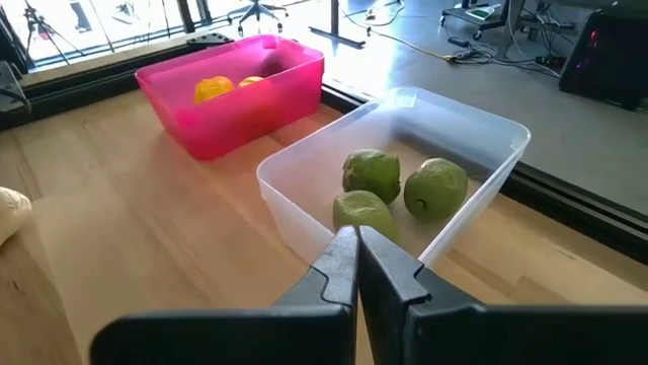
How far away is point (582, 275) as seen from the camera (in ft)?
0.767

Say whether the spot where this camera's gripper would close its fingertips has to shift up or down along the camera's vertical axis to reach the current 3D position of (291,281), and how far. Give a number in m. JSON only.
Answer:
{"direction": "down", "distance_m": 0.051}

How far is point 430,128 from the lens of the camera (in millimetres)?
316

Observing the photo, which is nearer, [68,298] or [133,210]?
[68,298]

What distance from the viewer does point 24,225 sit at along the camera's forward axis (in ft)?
0.915

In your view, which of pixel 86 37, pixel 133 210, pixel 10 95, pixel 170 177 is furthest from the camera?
pixel 86 37

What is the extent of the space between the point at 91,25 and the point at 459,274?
11.662 feet

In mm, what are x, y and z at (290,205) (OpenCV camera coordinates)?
(-24, 13, 203)

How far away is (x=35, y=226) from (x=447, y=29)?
143.80 inches

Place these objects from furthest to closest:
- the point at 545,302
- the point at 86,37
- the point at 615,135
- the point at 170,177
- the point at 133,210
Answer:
the point at 86,37
the point at 615,135
the point at 170,177
the point at 133,210
the point at 545,302

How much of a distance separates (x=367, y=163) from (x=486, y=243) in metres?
0.112

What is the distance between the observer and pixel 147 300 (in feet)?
0.739

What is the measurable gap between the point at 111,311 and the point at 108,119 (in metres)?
0.289

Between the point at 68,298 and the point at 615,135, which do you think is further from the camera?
the point at 615,135

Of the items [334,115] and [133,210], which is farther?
[334,115]

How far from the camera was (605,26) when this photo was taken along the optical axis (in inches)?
79.08

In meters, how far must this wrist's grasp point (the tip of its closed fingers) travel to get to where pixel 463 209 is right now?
0.105

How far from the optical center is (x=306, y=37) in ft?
10.570

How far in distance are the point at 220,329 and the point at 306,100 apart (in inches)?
14.66

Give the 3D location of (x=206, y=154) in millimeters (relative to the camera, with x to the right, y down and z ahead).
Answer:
(-127, -30, 337)

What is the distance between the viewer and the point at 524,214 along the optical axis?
0.910 ft

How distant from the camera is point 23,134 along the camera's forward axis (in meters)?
0.390

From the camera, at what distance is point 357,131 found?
11.47 inches

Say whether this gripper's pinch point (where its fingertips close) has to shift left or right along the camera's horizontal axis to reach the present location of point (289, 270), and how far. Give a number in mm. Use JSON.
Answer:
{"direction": "left", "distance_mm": 41}

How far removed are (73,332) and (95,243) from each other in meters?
0.075

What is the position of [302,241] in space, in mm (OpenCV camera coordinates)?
(-19, 40, 227)

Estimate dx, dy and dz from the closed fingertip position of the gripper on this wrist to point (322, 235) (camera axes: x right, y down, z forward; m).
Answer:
(-0.015, 0.011, 0.080)
